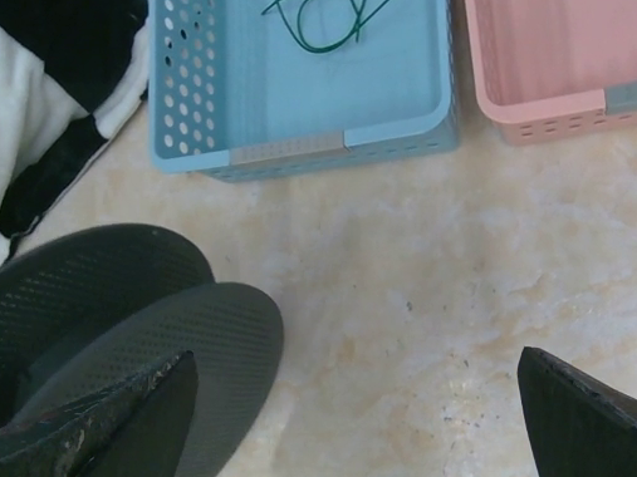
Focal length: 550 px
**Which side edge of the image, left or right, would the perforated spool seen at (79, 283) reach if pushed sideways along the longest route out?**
right

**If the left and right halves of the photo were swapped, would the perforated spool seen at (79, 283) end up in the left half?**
no

